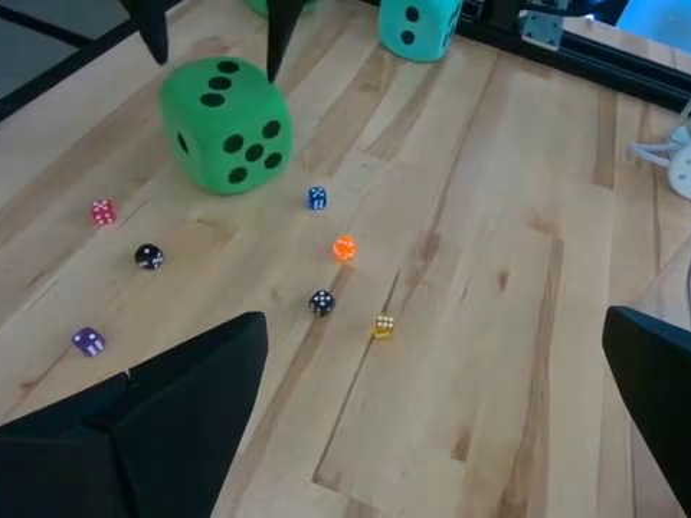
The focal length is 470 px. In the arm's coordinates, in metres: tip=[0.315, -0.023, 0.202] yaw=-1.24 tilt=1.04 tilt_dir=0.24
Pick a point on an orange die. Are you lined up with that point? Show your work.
Orange die: at (344, 245)
Going straight down, the gripper lands at: (364, 512)
Error right in the image ≈ -0.026 m
Error up in the image ≈ 0.185 m
Image right, in the arm's axes = (cos(yaw), sin(yaw)) = (cos(-1.24), sin(-1.24)) = (0.325, -0.946)
Image up, in the arm's axes = (-sin(yaw), cos(yaw)) = (0.946, 0.325)
Move = error right × image right + error up × image up = -0.026 × (0.325, -0.946) + 0.185 × (0.946, 0.325) = (0.167, 0.085) m
New position = tip + move = (0.315, -0.023) + (0.167, 0.085) = (0.482, 0.062) m
Length of the move = √(0.167² + 0.085²) = 0.187 m
Lined up (within 0.02 m)? 0.187 ≥ 0.02, so no
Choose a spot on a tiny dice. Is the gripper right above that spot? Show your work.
Tiny dice: at (102, 207)
Going straight down, the gripper lands at: (364, 512)
Error right in the image ≈ -0.208 m
Error up in the image ≈ 0.192 m
Image right, in the arm's axes = (cos(yaw), sin(yaw)) = (cos(-1.24), sin(-1.24)) = (0.325, -0.946)
Image up, in the arm's axes = (-sin(yaw), cos(yaw)) = (0.946, 0.325)
Move = error right × image right + error up × image up = -0.208 × (0.325, -0.946) + 0.192 × (0.946, 0.325) = (0.114, 0.259) m
New position = tip + move = (0.315, -0.023) + (0.114, 0.259) = (0.429, 0.236) m
Length of the move = √(0.114² + 0.259²) = 0.283 m
Lined up (within 0.02 m)? 0.283 ≥ 0.02, so no
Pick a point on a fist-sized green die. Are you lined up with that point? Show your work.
Fist-sized green die: at (223, 105)
Going straight down, the gripper lands at: (364, 512)
Error right in the image ≈ -0.124 m
Error up in the image ≈ 0.243 m
Image right, in the arm's axes = (cos(yaw), sin(yaw)) = (cos(-1.24), sin(-1.24)) = (0.325, -0.946)
Image up, in the arm's axes = (-sin(yaw), cos(yaw)) = (0.946, 0.325)
Move = error right × image right + error up × image up = -0.124 × (0.325, -0.946) + 0.243 × (0.946, 0.325) = (0.190, 0.196) m
New position = tip + move = (0.315, -0.023) + (0.190, 0.196) = (0.505, 0.173) m
Length of the move = √(0.190² + 0.196²) = 0.273 m
Lined up (within 0.02 m)? 0.273 ≥ 0.02, so no
